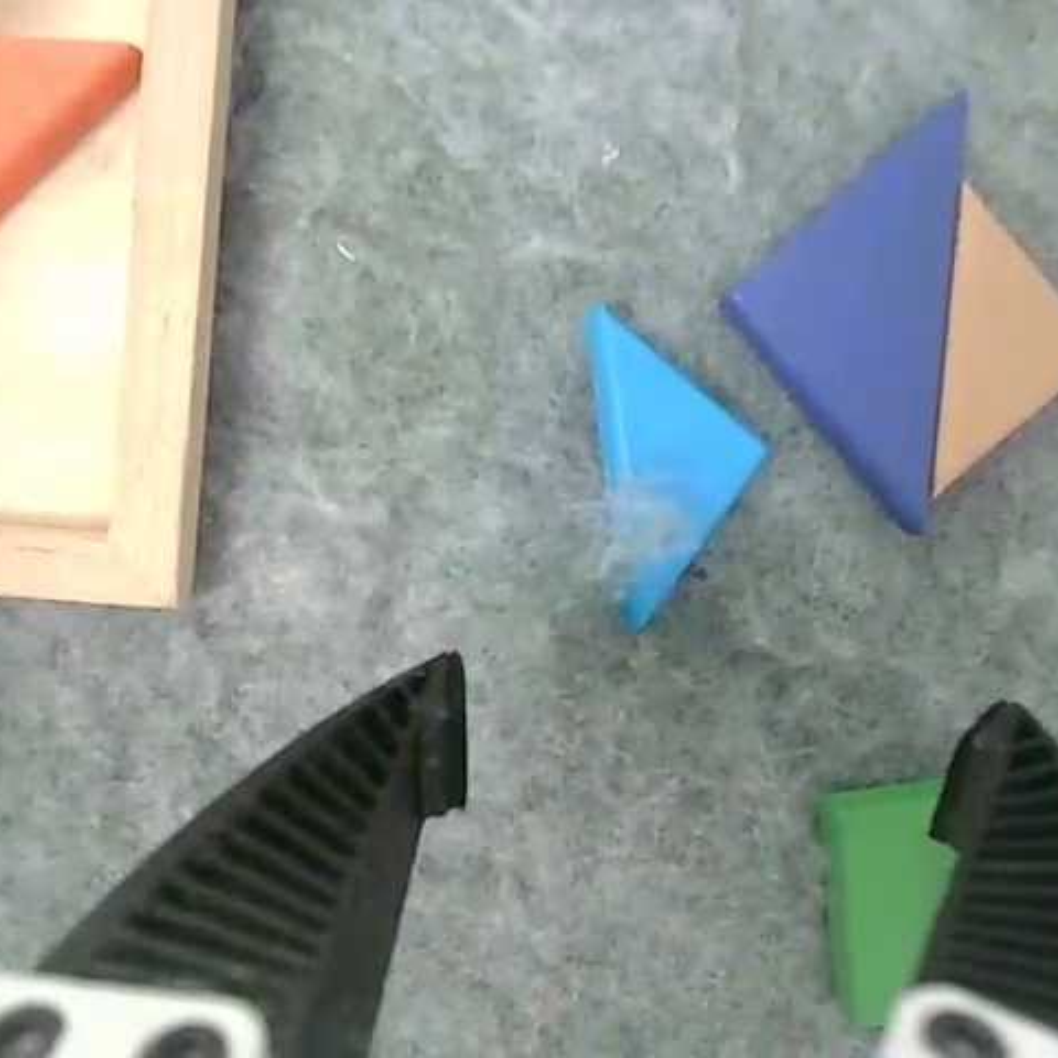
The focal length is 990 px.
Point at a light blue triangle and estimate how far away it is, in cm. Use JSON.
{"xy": [677, 450], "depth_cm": 14.6}
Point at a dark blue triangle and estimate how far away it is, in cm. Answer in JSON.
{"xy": [845, 309], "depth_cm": 14.8}
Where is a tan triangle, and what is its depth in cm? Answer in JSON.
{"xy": [1021, 347], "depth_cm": 15.0}
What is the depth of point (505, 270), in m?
0.152
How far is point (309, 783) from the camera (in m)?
0.099
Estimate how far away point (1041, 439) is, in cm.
15.9
